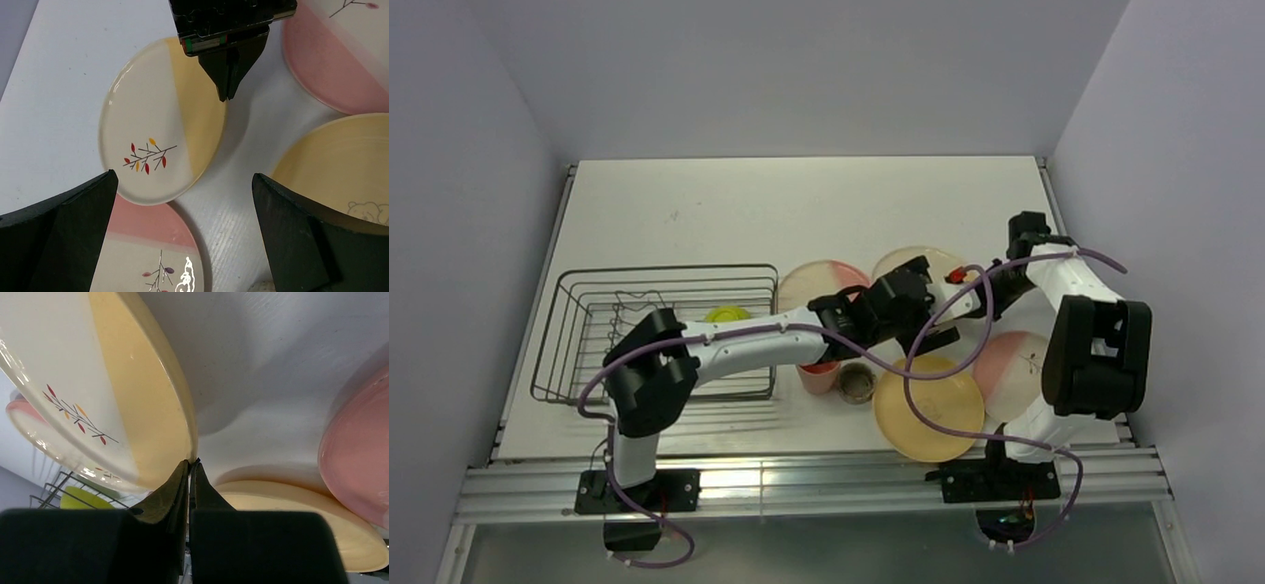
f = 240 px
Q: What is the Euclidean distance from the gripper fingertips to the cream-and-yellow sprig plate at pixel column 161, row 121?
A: 7.1 inches.
